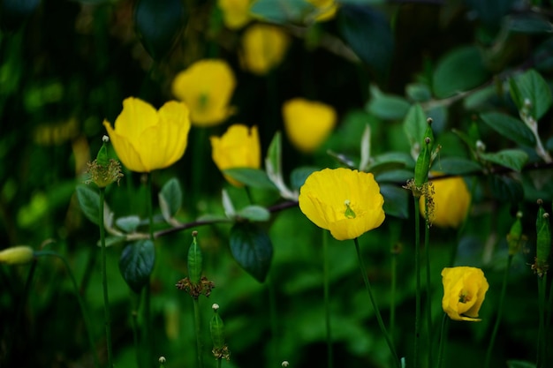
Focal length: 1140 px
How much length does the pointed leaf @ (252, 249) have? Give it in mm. 40 mm
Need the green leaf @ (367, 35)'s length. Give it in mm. 55 mm
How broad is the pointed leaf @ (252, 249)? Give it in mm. 27 mm
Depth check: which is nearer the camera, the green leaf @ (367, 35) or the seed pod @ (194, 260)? the seed pod
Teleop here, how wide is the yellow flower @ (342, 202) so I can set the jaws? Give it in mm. 51 mm
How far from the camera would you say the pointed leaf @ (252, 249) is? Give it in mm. 735 mm
